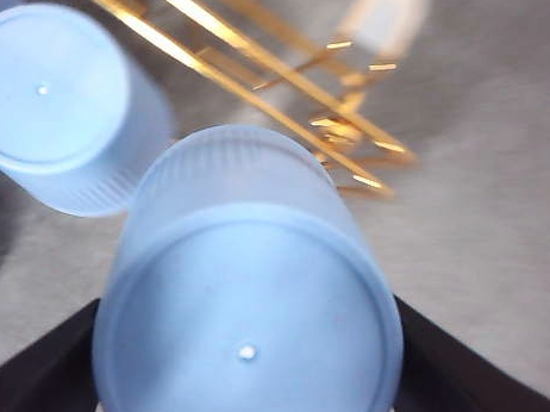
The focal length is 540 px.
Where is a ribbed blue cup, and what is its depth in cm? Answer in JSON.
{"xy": [247, 348], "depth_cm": 9.5}
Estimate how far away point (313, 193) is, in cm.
10.5
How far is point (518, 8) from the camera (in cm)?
32.0
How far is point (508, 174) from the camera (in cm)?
32.7
